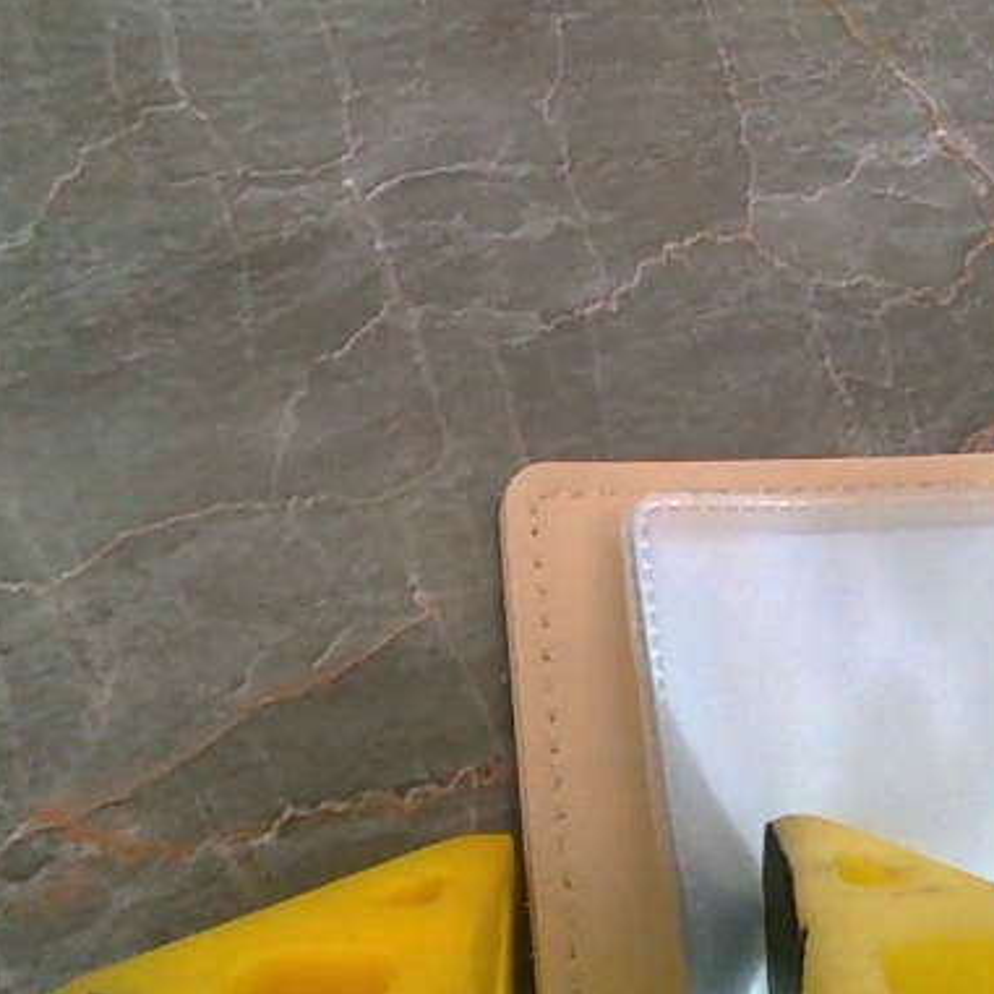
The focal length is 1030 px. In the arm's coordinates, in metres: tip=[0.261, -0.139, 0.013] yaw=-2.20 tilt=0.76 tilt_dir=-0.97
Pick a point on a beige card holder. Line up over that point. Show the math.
Beige card holder: at (598, 849)
Spot straight below the gripper: (643, 874)
Offset right in the picture ≈ -0.005 m
Offset up in the picture ≈ 0.003 m
Picture right, in the arm's axes = (cos(yaw), sin(yaw)) = (cos(-2.20), sin(-2.20)) = (-0.589, -0.808)
Picture up, in the arm's axes = (-sin(yaw), cos(yaw)) = (0.808, -0.589)
Move = offset right × picture right + offset up × picture up = -0.005 × (-0.589, -0.808) + 0.003 × (0.808, -0.589) = (0.005, 0.002) m
Goal = tip + move = (0.261, -0.139) + (0.005, 0.002) = (0.266, -0.137) m
Length of the move = √(0.005² + 0.002²) = 0.005 m
Lined up before the move (within 0.02 m)? 0.005 < 0.02, so yes
